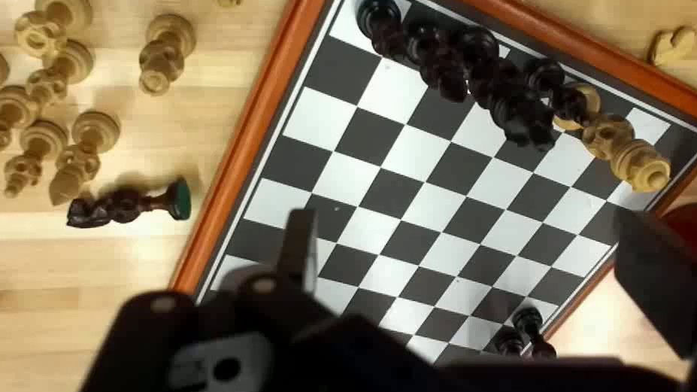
How far is pixel (471, 69) to pixel (269, 13)?
(A) 267 millimeters
(B) 136 millimeters
(C) 69 millimeters
Answer: (B) 136 millimeters
What distance separates pixel (563, 299) from pixel (563, 313)?
(A) 40 millimeters
(B) 19 millimeters
Answer: (B) 19 millimeters
the depth at pixel (563, 299)?
(A) 530 millimeters
(B) 264 millimeters
Answer: (A) 530 millimeters
Tell me the distance from the viewpoint to pixel (269, 13).
(A) 356 millimeters
(B) 174 millimeters
Answer: (A) 356 millimeters
At what distance from the camera does pixel (498, 243) appear?
(A) 111 millimeters
(B) 475 millimeters
(C) 229 millimeters
Answer: (B) 475 millimeters
